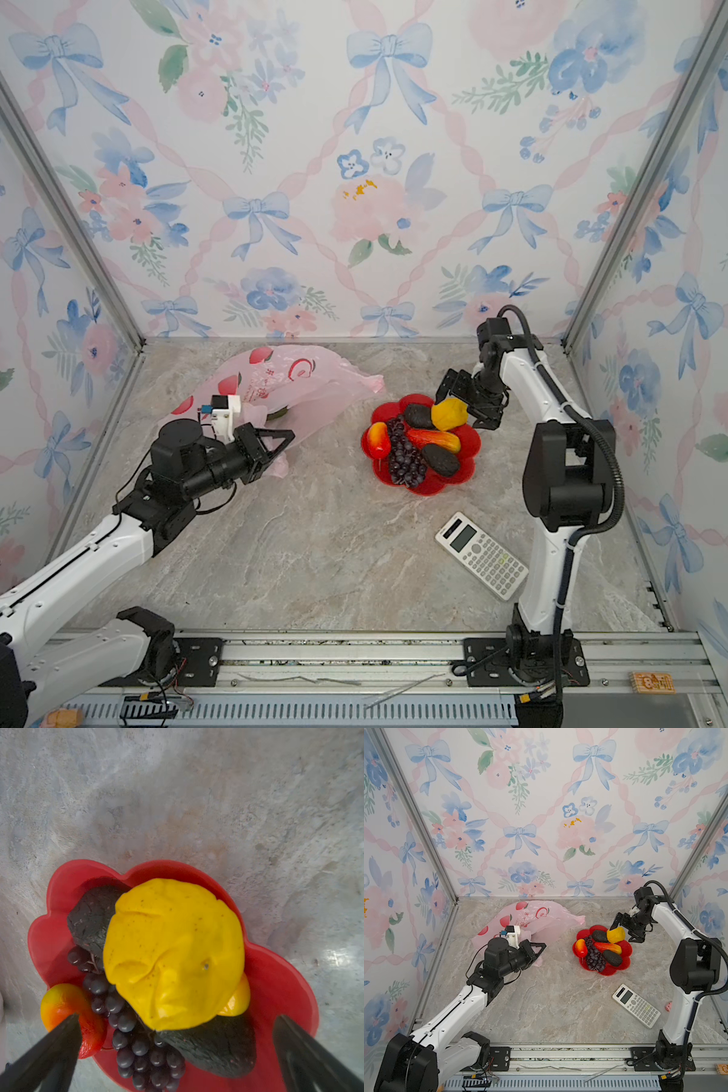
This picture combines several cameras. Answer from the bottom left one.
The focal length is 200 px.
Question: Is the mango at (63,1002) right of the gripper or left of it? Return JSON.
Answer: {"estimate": "left"}

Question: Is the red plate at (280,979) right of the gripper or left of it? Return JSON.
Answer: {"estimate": "right"}

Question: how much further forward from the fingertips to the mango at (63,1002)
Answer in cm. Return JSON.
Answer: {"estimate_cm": 7.7}

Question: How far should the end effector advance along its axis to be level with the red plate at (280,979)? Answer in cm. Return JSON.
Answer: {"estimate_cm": 3.9}

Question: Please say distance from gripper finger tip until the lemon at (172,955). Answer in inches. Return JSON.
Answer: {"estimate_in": 1.4}

